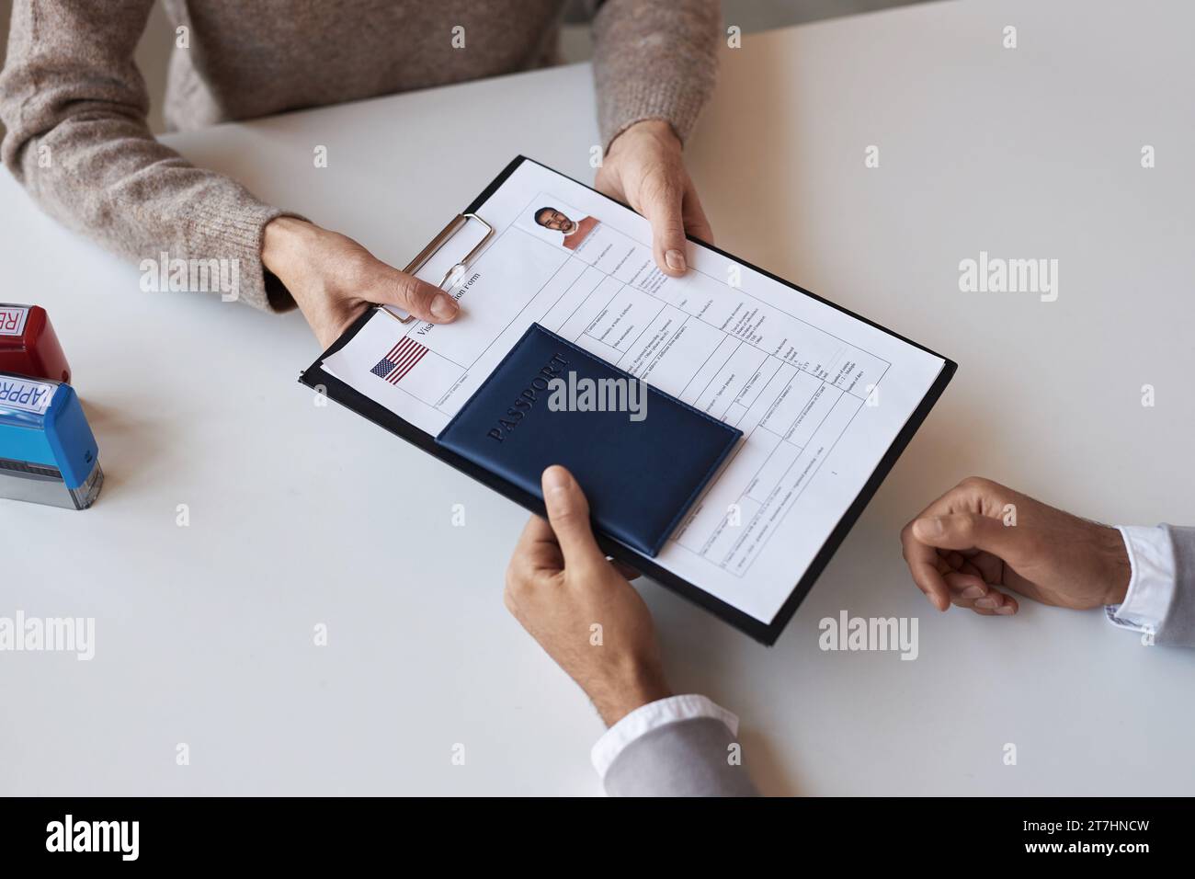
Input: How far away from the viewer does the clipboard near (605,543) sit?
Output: The depth is 75.9 cm.
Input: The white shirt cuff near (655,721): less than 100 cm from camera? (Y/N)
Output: Y.
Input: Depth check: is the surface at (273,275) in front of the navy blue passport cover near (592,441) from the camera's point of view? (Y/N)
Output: N.
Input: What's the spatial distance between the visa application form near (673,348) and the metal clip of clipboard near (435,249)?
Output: Roughly 15.7 cm in a straight line.
